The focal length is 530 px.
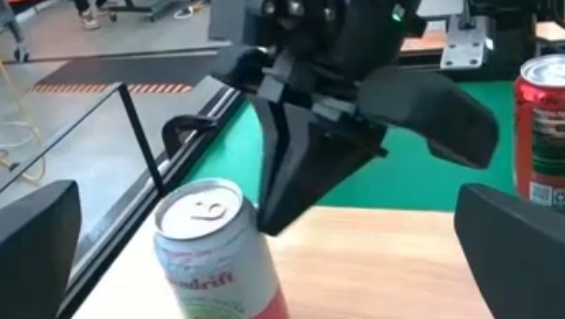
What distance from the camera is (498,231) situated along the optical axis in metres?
0.098

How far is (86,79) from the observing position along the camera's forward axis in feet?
11.359

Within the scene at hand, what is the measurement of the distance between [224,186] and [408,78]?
13.7 centimetres

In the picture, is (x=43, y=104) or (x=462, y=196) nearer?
(x=462, y=196)

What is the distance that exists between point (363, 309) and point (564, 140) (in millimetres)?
216

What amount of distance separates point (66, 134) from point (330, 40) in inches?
103.09

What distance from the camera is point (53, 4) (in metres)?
5.470

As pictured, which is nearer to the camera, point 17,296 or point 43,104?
point 17,296

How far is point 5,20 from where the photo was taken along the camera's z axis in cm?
436.9

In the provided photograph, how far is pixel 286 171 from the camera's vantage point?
0.296 m

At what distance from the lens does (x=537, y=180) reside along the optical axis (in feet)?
1.572

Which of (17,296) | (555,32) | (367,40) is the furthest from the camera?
(555,32)

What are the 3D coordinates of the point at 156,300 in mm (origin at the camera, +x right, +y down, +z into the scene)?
(-101, 112, 427)

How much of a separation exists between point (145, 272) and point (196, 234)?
184mm

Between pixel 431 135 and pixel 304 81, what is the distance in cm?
8.3

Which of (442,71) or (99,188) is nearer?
(442,71)

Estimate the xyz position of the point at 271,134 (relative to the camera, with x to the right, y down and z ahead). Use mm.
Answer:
(-7, -15, 309)

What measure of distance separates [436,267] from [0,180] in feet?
8.732

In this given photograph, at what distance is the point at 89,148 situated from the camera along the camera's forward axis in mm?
2643

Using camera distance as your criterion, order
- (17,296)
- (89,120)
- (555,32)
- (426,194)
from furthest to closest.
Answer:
1. (89,120)
2. (555,32)
3. (426,194)
4. (17,296)

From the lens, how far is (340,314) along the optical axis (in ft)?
1.261

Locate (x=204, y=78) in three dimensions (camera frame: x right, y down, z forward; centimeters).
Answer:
(-45.9, -47.5, 304.9)

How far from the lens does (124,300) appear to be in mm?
434
